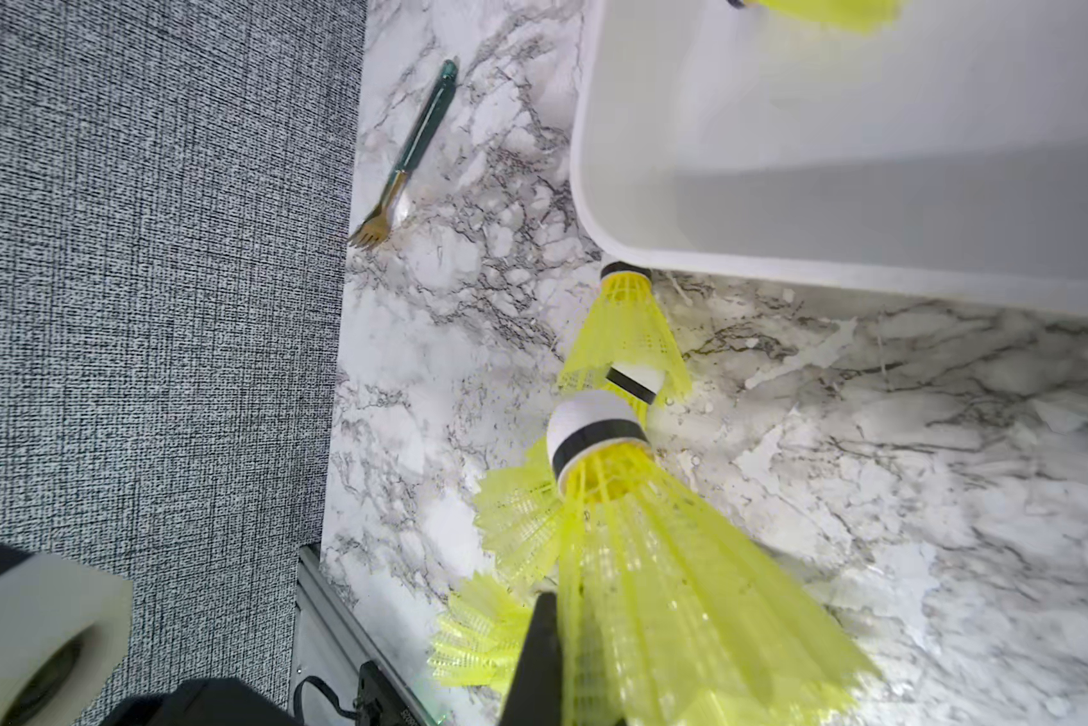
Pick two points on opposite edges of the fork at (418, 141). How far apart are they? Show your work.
Real size ~ 18.5 cm
Opposite edges: (362, 247), (457, 71)
Size in pixels = sqrt((457 - 362)**2 + (247 - 71)**2) = 200 px
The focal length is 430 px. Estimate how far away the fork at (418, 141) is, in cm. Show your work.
Distance from the camera = focal length * real size / size in pixels = 430 * 18.5 / 200 = 39.8 cm
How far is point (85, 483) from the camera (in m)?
0.434
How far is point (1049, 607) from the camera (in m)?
0.133
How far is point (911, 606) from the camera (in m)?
0.154
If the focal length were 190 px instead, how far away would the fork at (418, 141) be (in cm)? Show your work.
Distance from the camera = focal length * real size / size in pixels = 190 * 18.5 / 200 = 17.6 cm
